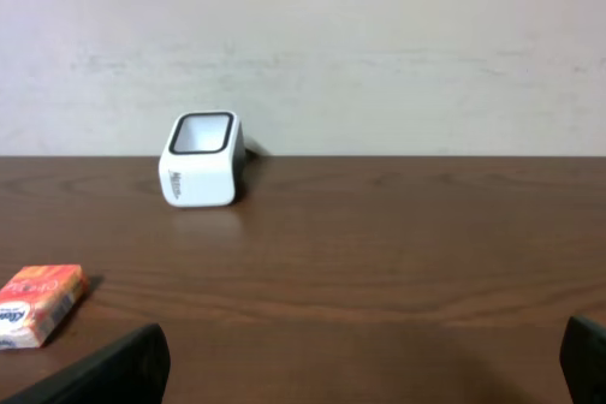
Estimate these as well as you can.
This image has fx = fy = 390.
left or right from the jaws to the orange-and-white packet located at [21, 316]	left
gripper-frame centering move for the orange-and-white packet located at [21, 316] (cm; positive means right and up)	-26, -12
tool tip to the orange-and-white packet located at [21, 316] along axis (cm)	16
